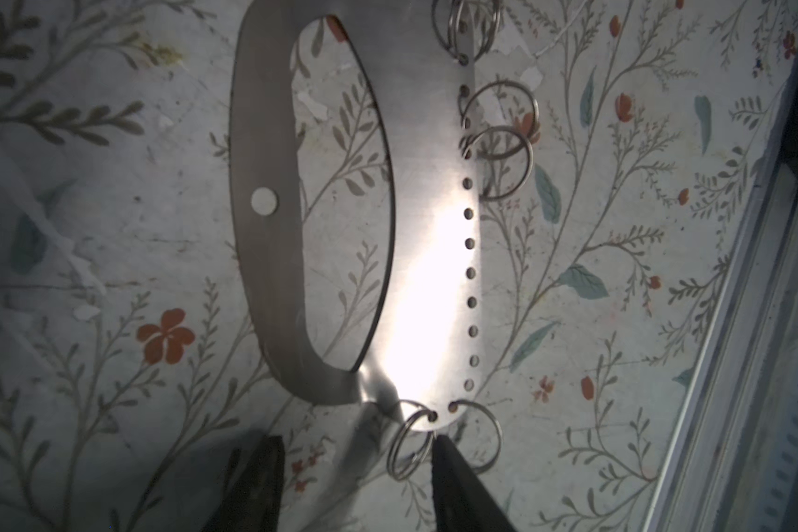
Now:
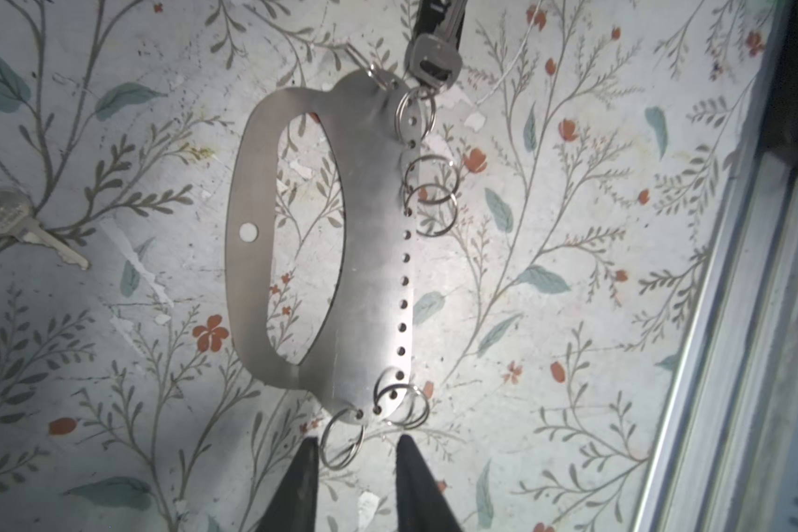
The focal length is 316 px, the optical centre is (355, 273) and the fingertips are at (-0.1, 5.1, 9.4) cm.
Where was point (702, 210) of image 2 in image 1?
[729, 217]
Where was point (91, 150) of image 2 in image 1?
out of view
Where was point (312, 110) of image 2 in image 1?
[332, 13]
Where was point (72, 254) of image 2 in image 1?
out of view
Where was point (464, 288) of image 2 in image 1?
[502, 287]
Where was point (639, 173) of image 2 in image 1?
[682, 168]
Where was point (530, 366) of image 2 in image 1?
[562, 382]
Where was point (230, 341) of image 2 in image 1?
[196, 348]
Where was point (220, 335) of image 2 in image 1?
[182, 339]
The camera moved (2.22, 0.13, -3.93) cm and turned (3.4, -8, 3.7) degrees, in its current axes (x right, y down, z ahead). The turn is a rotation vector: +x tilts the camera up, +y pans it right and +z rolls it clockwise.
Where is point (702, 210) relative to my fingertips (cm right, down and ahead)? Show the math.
In image 1: (729, 217)
Lens distortion: small
Corrected for the turn = (729, 217) rotated by (-3.4, 8, -3.7) degrees = (845, 196)
Parallax in x = 845 - 702 = 143 px
Pixels from centre = 845 - 355 = 490 px
Depth = (focal length * move right - pixels from centre * move ahead) / parallax = (316 * 2.22 - 490 * (-3.93)) / 143 = (701.52 - (-1925.7)) / 143 = 2627.22 / 143 = 18.4 cm
Right of the camera ≈ 20.3 cm
Down from the camera ≈ -3.5 cm
From the fingertips = (right, down, depth) - fingertips = (20.3, -3.5, 18.4) - (-0.1, 5.1, 9.4) = (20.4, -8.6, 9.0) cm
Between the fingers? no
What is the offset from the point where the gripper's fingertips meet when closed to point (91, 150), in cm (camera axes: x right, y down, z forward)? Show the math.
In image 1: out of view, so can't triangulate
Depth ≈ 12.6 cm
Right of the camera ≈ -10.6 cm
Down from the camera ≈ -4.6 cm
From the fingertips = (right, down, depth) - fingertips = (-10.6, -4.6, 12.6) - (-0.1, 5.1, 9.4) = (-10.5, -9.7, 3.2) cm
Between the fingers? no
